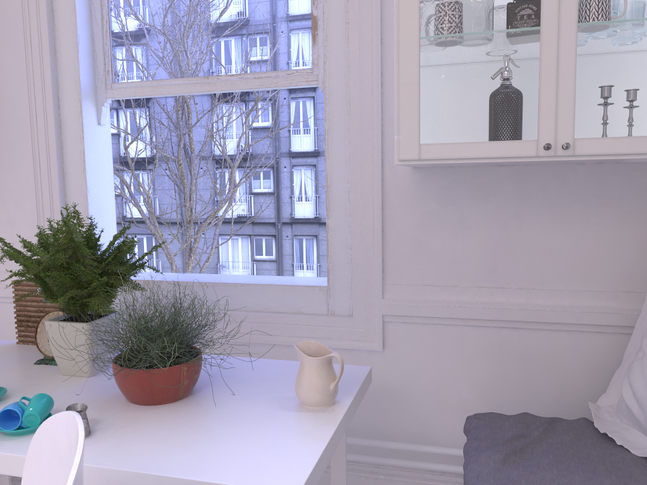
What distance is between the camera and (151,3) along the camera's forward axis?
7.44 ft

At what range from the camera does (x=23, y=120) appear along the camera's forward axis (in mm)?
2318

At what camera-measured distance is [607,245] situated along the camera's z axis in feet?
5.83

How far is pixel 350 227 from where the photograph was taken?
2.03 meters

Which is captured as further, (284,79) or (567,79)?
(284,79)

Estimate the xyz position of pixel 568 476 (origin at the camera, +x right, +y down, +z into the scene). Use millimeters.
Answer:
(583, 557, 1334)

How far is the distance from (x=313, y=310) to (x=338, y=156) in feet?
1.90

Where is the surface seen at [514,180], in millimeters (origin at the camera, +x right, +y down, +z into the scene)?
(624, -203, 1831)

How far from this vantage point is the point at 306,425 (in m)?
1.33

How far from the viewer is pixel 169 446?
1233 mm

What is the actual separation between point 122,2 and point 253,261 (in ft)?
11.9

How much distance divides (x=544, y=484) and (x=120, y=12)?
2.26 metres

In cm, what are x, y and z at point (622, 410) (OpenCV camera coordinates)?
(83, 47, 156)

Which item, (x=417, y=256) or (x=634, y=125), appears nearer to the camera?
(x=634, y=125)

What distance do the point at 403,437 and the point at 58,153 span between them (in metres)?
1.77

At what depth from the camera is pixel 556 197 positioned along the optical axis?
5.91ft

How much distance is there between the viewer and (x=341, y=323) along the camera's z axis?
204cm

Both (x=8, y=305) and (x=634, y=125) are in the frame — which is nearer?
(x=634, y=125)

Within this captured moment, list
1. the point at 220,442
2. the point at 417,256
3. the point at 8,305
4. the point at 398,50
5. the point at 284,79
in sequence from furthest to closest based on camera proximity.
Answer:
1. the point at 8,305
2. the point at 284,79
3. the point at 417,256
4. the point at 398,50
5. the point at 220,442

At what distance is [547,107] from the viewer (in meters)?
1.42

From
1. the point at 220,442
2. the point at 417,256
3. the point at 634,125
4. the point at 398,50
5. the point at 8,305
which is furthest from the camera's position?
the point at 8,305

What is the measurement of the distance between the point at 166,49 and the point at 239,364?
51.9 inches

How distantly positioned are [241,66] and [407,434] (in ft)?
5.01
